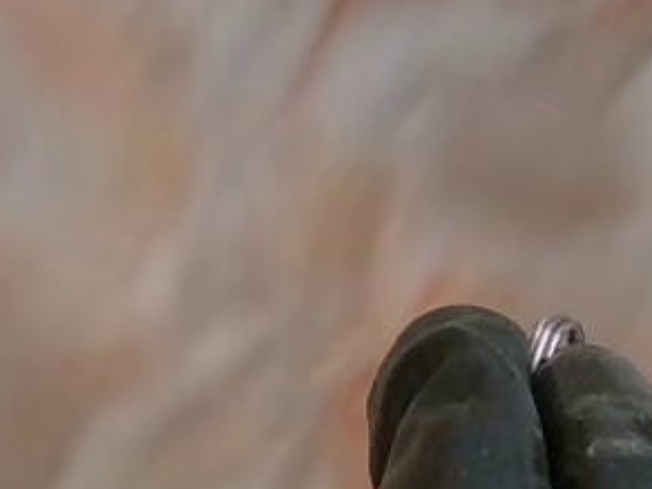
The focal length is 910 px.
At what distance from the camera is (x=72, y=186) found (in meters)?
0.23

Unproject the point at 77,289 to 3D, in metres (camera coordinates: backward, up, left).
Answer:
(-0.242, -0.012, 0.064)

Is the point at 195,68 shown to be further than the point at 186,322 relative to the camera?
No

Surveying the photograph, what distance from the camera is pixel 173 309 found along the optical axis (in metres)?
0.25

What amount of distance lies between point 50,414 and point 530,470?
22.1cm

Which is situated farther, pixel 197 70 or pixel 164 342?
pixel 164 342

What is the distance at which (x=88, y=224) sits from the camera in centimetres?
23.3

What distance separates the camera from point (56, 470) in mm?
274

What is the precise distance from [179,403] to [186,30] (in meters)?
0.11

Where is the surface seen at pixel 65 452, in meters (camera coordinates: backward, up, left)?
(-0.271, -0.061, 0.076)

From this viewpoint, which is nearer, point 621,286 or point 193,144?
point 193,144

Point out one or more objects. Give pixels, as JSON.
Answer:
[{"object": "small silver ring", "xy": [559, 338]}]

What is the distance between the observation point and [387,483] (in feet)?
0.22

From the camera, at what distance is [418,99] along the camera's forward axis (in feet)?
0.76

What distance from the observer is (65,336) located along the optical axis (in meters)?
0.25

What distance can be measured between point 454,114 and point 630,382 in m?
0.17

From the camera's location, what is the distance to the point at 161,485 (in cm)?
28.6
